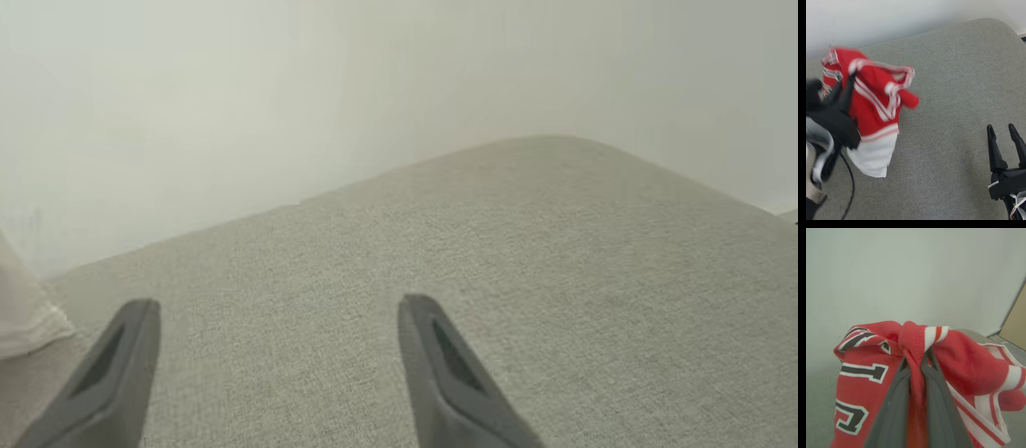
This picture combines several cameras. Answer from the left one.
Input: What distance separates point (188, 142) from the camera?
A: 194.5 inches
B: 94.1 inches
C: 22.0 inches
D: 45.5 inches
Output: C
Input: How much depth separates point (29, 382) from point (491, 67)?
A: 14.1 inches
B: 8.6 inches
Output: A
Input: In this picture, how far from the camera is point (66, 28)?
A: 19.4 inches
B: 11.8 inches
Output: A
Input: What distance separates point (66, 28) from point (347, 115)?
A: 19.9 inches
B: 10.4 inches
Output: B
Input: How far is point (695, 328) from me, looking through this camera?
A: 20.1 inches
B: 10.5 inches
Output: B
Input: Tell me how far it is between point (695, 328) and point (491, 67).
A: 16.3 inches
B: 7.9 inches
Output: A
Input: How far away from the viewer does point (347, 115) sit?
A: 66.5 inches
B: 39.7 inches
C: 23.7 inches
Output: C
